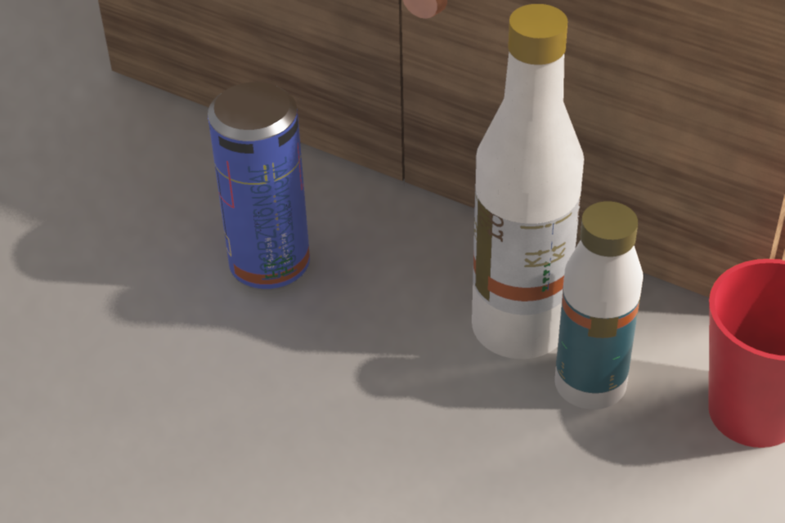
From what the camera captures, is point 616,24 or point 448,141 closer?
point 616,24

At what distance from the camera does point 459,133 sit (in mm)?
944

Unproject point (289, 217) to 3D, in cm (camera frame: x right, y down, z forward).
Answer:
(-6.3, -2.7, 89.5)

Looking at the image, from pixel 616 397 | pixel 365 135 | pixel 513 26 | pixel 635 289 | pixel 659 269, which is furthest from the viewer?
pixel 365 135

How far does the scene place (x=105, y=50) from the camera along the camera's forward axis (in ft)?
3.678

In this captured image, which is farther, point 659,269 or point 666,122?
point 659,269

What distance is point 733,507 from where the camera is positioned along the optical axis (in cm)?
81.0

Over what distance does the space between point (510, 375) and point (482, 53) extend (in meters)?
0.198

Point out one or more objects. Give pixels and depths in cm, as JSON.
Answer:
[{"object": "can", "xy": [260, 184], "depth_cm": 86.6}]

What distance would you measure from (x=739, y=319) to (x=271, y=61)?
366mm

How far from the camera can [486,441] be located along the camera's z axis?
846 millimetres

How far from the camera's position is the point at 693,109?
0.831m

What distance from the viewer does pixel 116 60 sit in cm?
108.7

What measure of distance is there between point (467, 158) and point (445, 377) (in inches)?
6.23

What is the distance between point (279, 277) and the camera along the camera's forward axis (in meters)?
0.924

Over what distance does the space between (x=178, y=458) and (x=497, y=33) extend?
1.033 feet

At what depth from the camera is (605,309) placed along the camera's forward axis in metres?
0.799

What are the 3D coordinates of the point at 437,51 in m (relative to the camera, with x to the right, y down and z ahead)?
(0.028, -0.131, 0.907)
